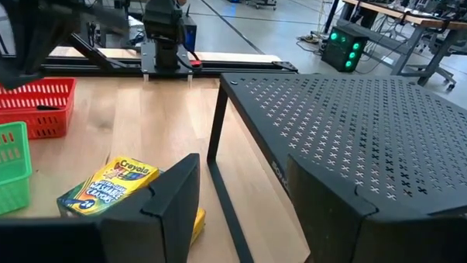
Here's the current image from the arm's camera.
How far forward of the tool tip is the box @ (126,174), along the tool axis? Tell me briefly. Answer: About 18.2 cm, forward only.
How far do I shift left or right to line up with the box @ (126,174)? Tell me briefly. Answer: Roughly 13.4 cm left for the box @ (126,174).
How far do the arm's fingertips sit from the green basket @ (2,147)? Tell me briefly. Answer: Around 37.8 cm, I'd say.
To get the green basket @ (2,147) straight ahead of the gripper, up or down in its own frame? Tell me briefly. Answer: It's down.
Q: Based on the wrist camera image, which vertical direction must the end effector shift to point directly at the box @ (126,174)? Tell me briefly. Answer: Down, toward the box @ (126,174).
